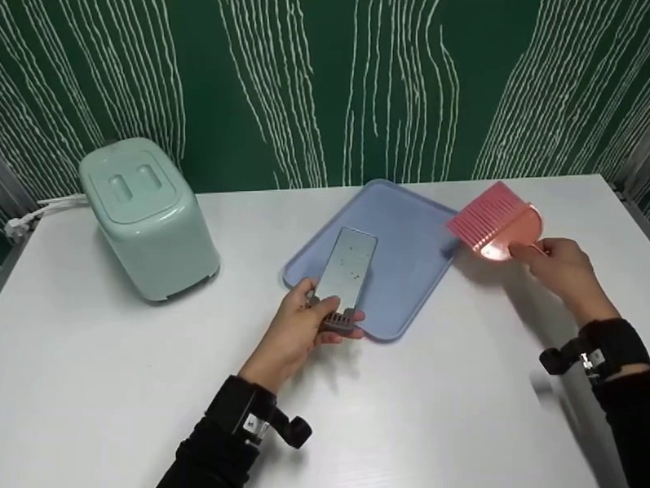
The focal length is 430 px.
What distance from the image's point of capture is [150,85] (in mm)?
673

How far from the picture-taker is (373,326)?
0.64 metres

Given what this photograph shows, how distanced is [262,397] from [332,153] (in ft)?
1.52

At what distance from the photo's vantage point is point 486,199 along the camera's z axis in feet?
2.24

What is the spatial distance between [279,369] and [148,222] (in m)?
0.27

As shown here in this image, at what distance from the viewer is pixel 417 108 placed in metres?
0.72

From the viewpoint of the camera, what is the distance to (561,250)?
0.57 m

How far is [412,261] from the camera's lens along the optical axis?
714 millimetres

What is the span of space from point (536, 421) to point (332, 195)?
505 millimetres

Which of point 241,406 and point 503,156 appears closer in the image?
point 241,406

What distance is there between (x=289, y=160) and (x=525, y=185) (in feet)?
1.52

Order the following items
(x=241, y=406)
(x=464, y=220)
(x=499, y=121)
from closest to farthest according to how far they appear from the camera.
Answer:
(x=241, y=406) < (x=464, y=220) < (x=499, y=121)

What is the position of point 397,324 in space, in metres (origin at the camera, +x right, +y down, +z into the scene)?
(0.109, 0.120, 0.641)

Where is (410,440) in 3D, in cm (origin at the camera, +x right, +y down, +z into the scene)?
(10.6, 24.3, 53.3)

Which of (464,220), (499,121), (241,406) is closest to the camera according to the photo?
(241,406)

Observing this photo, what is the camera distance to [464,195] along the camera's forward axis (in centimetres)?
82.6

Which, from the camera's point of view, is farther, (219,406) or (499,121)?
(499,121)

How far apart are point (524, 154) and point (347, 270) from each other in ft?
1.52

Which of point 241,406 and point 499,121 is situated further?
point 499,121

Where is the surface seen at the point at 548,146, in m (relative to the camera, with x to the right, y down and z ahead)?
(0.427, -0.186, 0.810)

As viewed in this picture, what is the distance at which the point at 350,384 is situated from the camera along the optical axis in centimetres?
58.7

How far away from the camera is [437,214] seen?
2.567 ft

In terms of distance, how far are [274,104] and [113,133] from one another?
0.921 feet
